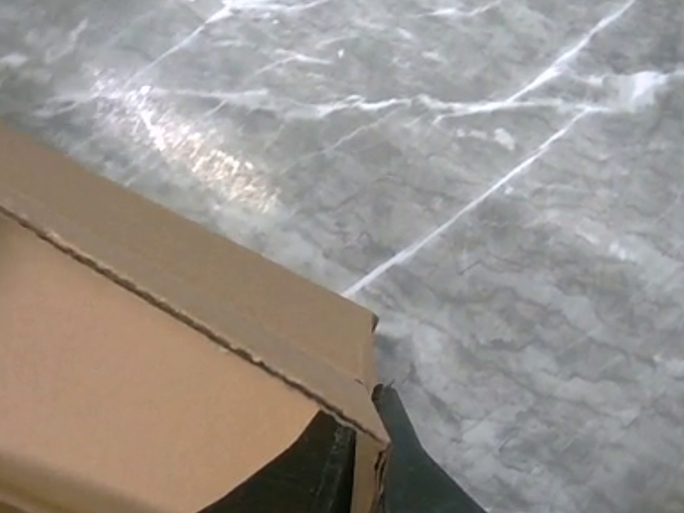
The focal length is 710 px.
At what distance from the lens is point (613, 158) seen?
10.07 inches

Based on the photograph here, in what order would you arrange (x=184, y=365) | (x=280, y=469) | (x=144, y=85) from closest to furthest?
(x=280, y=469) < (x=184, y=365) < (x=144, y=85)

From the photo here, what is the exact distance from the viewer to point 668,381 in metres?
0.250

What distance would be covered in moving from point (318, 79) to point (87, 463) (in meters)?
0.155

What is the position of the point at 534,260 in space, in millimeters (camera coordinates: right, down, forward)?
(70, 2, 253)

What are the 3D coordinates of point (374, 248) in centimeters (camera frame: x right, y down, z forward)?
(1.2, -0.3, 25.3)

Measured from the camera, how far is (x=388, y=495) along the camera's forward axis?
8.5 cm

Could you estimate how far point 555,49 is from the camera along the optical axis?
0.259m

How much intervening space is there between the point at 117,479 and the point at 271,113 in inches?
5.40

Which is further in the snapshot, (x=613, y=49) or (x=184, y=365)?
(x=613, y=49)

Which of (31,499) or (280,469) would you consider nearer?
(280,469)

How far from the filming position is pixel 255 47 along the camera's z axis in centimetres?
25.9

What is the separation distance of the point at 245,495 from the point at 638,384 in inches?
8.04

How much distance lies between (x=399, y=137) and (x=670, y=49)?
0.106 metres

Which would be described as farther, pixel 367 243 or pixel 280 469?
pixel 367 243

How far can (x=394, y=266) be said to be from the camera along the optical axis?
0.253 m

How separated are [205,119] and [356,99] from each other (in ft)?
0.176

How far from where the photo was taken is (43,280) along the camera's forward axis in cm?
23.8

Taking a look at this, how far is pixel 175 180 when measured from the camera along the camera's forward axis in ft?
0.837

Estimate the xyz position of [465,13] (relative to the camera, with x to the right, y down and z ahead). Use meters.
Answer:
(0.045, -0.087, 0.260)

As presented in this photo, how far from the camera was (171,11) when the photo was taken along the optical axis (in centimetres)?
26.0

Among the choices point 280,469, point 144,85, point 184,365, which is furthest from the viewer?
point 144,85
